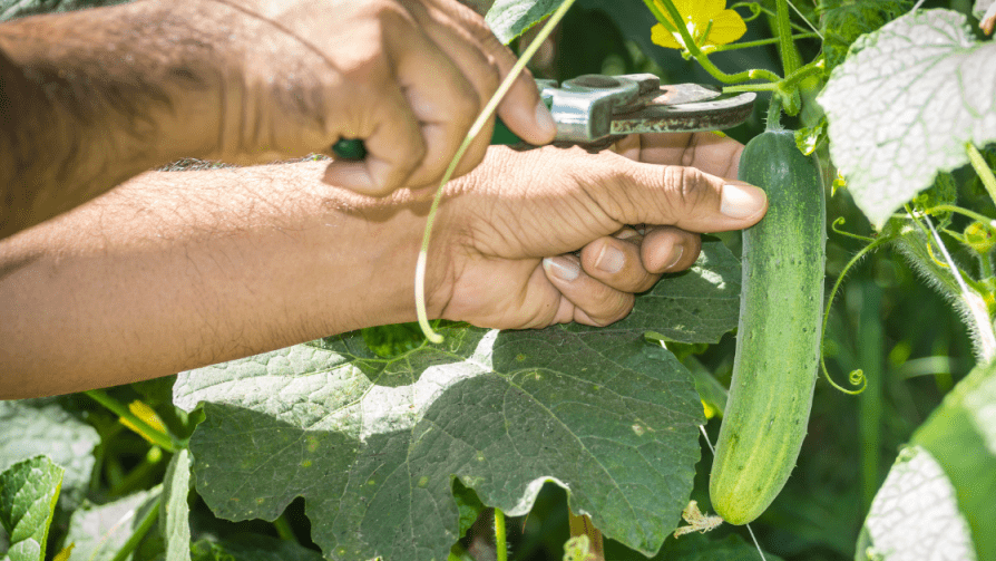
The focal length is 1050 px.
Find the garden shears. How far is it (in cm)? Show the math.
Position in the image: (621, 108)
Endpoints: (333, 146), (754, 98)
Size in pixels = sqrt((754 - 333)^2 + (146 - 98)^2) = 424 px
Physical size: about 17.1 cm
Distance = focal length * physical size / size in pixels = 1050 * 17.1 / 424 = 42.3 cm
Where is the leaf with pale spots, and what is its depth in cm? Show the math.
Position in the image: (462, 429)
Endpoints: (197, 466), (695, 393)
Size in pixels = sqrt((695 - 197)^2 + (466 - 393)^2) = 503 px
Physical size: about 21.6 cm
Distance = focal length * physical size / size in pixels = 1050 * 21.6 / 503 = 45.1 cm
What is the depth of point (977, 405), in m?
0.273
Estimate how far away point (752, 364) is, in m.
0.419
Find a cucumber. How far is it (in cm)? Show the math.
Position in the image: (771, 331)
Endpoints: (751, 520), (792, 133)
Size in pixels = sqrt((792 - 751)^2 + (520 - 133)^2) = 389 px
Physical size: about 15.5 cm
Distance = focal length * physical size / size in pixels = 1050 * 15.5 / 389 = 41.8 cm
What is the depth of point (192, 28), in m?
0.361
